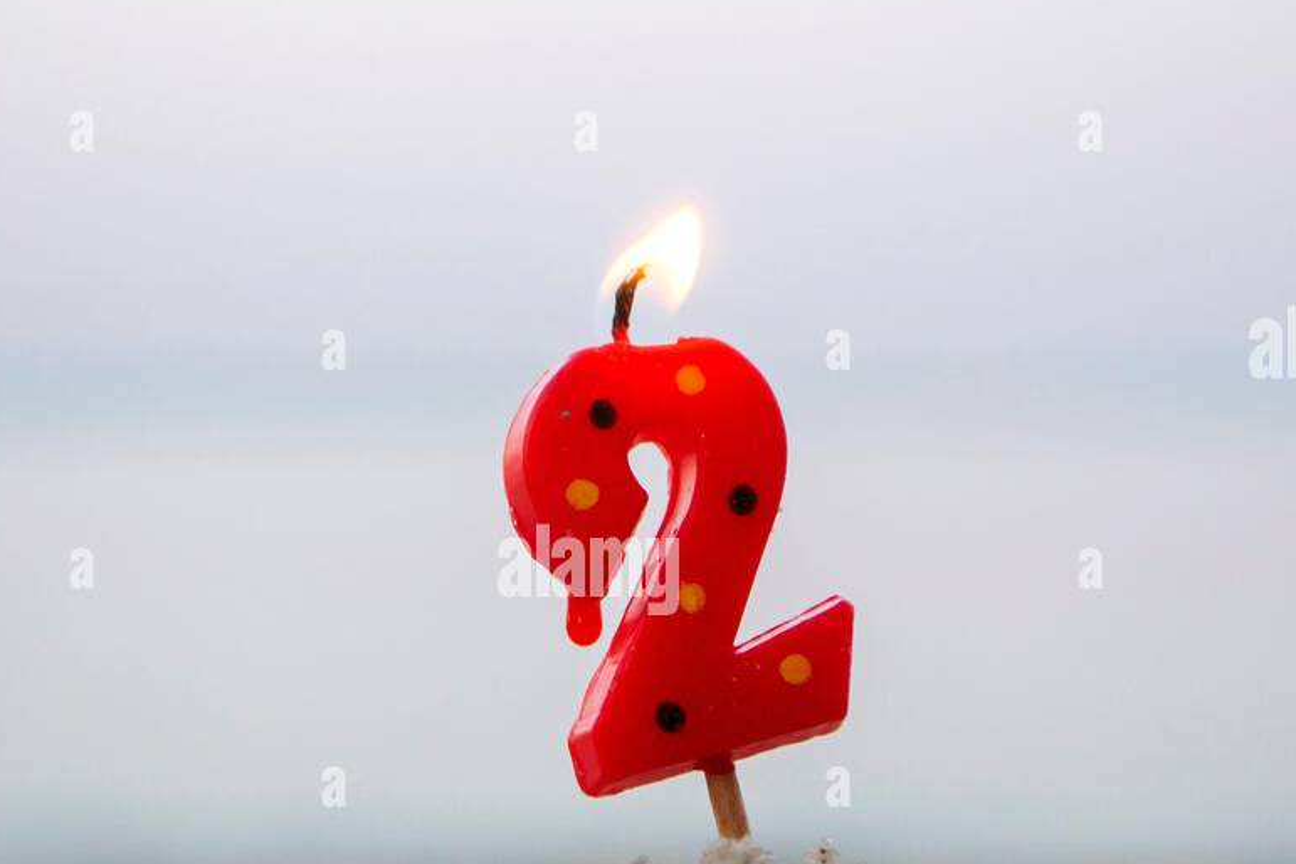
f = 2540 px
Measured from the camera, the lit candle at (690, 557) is 23.7 centimeters away.
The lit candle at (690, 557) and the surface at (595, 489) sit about 1.1 centimeters from each other.
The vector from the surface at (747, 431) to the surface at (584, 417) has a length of 1.6 centimeters.
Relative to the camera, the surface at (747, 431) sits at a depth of 23.8 centimeters.
